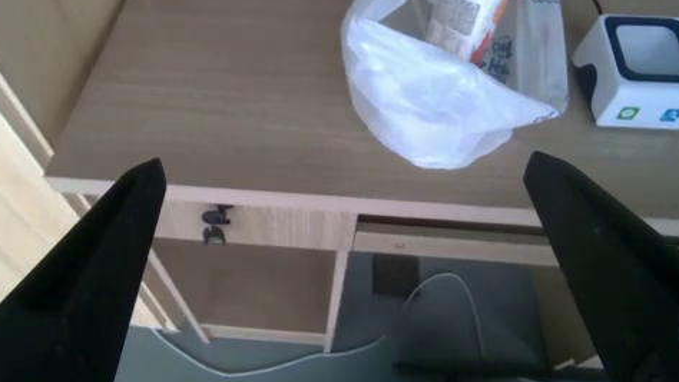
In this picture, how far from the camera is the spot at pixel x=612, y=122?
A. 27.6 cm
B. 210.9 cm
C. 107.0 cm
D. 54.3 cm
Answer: D
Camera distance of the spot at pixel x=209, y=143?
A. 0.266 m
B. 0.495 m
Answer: B
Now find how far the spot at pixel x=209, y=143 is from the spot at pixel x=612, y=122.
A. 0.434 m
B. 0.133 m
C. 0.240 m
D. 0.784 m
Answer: A
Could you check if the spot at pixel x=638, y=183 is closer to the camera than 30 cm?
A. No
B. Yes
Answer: A
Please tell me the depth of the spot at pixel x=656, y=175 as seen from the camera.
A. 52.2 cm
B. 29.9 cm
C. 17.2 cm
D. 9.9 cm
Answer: A
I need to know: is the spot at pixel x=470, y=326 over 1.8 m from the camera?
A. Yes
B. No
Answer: B
